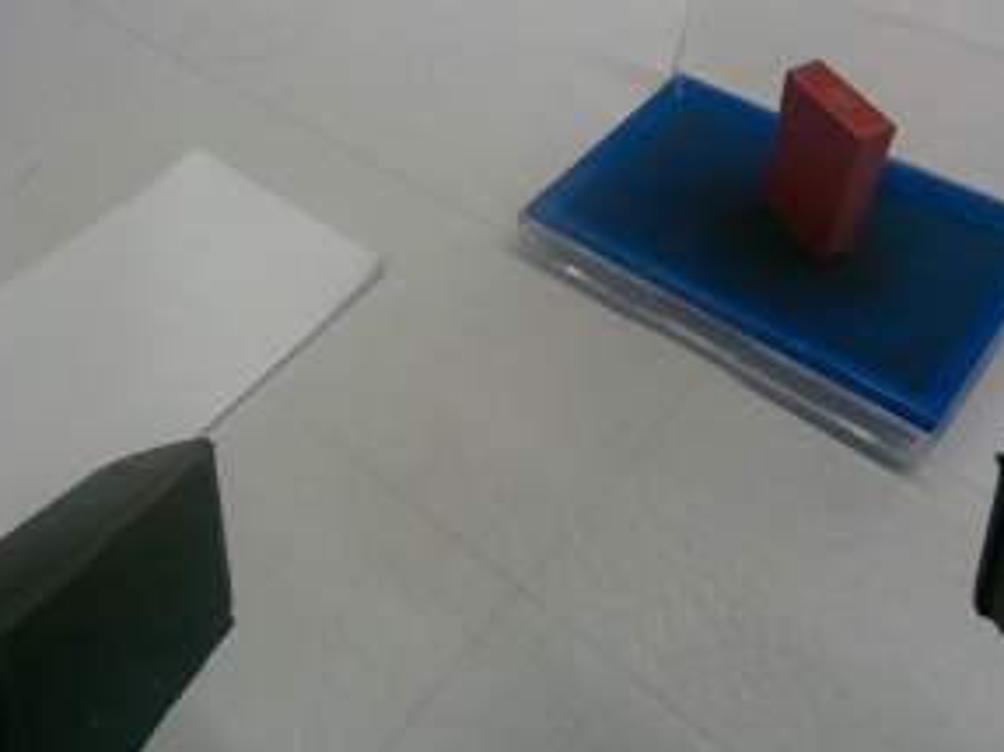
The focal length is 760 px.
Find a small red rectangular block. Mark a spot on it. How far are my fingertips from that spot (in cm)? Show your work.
Where the fingertips would meet: at (590, 463), depth ~ 11.2 cm
Small red rectangular block: at (827, 152), depth ~ 19.4 cm
Ahead = object depth - fingertip depth = 19.4 - 11.2 = 8.2 cm
Right of the fingertips ~ 6.7 cm
Down from the fingertips ~ -7.5 cm
Distance = sqrt(ahead**2 + right**2 + down**2) = sqrt(8.2**2 + 6.7**2 + (-7.5)**2) = 13.0 cm
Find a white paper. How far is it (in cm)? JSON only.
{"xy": [113, 351], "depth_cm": 24.3}
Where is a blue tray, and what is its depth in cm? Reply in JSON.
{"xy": [883, 320], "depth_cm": 20.5}
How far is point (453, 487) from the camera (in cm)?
20.7
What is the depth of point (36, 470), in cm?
22.1
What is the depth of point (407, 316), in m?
0.241
